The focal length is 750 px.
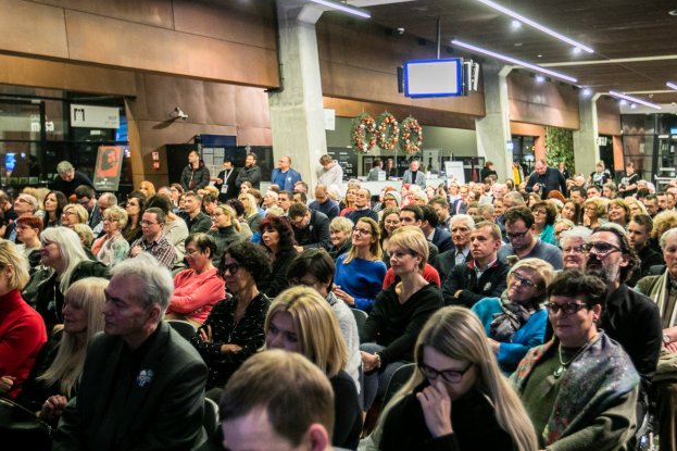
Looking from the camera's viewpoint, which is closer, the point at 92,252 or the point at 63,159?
the point at 92,252

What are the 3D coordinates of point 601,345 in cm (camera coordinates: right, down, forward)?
(95, 43, 268)

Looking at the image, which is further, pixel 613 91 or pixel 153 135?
pixel 613 91

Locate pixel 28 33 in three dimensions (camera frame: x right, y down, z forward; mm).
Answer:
(-3490, -2165, 8466)

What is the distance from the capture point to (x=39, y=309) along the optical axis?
465cm

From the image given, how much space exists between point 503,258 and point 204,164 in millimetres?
7327

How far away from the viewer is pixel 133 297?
8.60 ft

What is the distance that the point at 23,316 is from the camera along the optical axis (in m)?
3.39

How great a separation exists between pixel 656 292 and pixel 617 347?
6.67 ft

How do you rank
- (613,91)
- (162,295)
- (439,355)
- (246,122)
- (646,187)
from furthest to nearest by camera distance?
1. (613,91)
2. (246,122)
3. (646,187)
4. (162,295)
5. (439,355)

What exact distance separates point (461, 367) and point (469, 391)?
7 cm

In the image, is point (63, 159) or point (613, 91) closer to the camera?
point (63, 159)

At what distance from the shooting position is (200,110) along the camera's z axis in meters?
13.8

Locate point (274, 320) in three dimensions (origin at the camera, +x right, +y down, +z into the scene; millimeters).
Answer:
(-221, 326, 2560)

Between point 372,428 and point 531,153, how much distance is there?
2368 cm

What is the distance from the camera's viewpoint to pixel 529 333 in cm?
352

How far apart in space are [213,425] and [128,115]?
10720mm

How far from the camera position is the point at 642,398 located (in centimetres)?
322

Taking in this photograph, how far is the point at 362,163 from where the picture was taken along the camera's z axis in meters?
19.5

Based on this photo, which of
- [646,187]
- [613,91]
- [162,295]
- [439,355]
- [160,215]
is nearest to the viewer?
[439,355]

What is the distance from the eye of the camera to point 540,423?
8.98 ft

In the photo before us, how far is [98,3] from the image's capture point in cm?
934

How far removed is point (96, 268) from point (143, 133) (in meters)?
8.48
